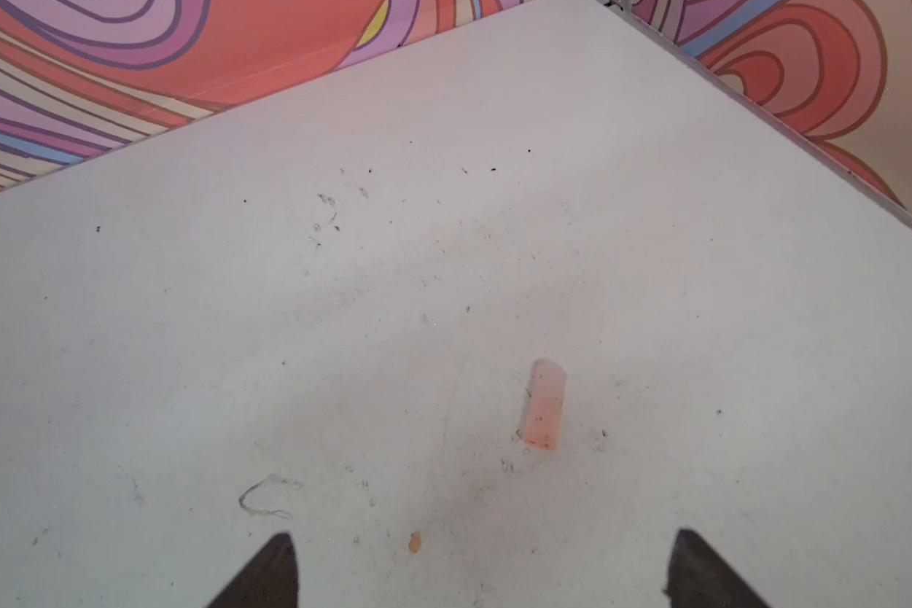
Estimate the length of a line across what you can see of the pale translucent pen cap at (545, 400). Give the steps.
Real size ≈ 4.1 cm
Edge pixels: (538, 447), (551, 361)
Size in the image = sqrt((551 - 538)^2 + (447 - 361)^2) = 87 px
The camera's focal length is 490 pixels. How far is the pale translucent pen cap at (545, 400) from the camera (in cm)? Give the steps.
Depth = focal length * real size / size in the image = 490 * 4.1 / 87 = 23.1 cm
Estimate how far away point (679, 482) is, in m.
0.22
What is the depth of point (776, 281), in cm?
27.1
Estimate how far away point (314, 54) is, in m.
0.47
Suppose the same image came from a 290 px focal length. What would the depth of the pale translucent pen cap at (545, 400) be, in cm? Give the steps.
Depth = focal length * real size / size in the image = 290 * 4.1 / 87 = 13.7 cm
